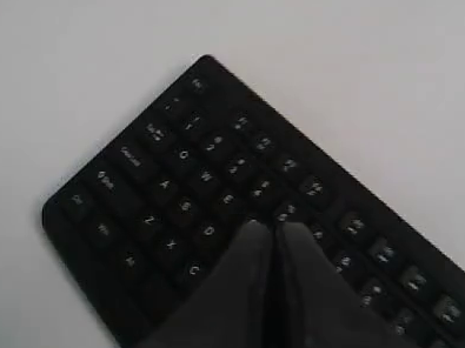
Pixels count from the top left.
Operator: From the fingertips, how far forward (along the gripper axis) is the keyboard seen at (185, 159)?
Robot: approximately 7.8 inches
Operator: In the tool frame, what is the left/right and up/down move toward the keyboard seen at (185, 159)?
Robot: 1.7 inches to the left; 2.1 inches down
